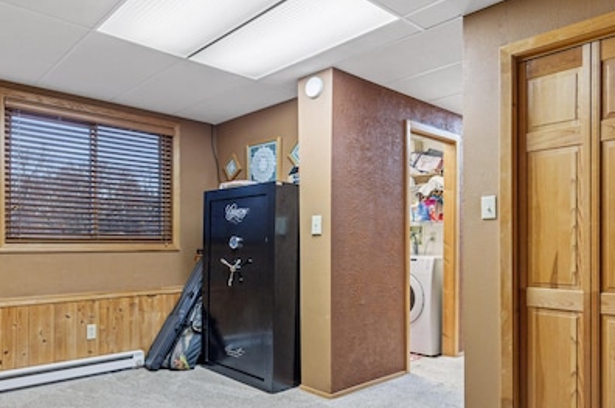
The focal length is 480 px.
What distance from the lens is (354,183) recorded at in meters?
3.50

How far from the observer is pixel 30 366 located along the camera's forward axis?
10.9 feet

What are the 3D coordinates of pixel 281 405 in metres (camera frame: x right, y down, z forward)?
(-0.18, 1.32, 3.04)

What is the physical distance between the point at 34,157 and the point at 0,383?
5.62 feet

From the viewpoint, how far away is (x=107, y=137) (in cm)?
404

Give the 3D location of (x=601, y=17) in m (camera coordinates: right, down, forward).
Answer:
(1.27, -0.80, 2.26)

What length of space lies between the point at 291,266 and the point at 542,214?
1696 mm

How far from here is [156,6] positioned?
2.48 metres

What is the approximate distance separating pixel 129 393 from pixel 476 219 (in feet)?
8.38

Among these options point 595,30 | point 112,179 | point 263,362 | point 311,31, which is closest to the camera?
point 595,30

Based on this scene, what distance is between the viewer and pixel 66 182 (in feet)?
12.3

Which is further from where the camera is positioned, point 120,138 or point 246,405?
point 120,138

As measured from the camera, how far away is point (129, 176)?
13.6 ft

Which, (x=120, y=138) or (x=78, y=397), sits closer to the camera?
(x=78, y=397)

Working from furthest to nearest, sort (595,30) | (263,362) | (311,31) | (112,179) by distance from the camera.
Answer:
1. (112,179)
2. (263,362)
3. (311,31)
4. (595,30)

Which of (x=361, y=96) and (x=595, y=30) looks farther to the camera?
(x=361, y=96)

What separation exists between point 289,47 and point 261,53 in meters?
0.20

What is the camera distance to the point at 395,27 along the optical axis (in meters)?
2.78

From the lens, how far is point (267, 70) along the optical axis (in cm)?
343

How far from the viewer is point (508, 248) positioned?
246 centimetres

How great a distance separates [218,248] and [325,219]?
1088 millimetres

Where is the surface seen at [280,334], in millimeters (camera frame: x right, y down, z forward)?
(-209, 953, 3410)

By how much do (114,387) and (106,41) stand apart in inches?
94.8
